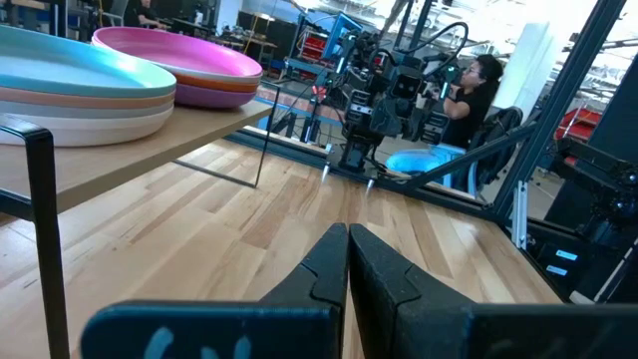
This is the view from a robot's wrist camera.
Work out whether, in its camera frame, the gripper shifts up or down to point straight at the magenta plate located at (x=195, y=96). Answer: up
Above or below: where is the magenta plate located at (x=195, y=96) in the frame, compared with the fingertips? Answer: Above.
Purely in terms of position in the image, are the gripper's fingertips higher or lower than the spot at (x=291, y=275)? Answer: Higher.
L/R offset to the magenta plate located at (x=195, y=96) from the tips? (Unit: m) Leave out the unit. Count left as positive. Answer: +0.146
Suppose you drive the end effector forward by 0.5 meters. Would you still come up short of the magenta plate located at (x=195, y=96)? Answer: No.
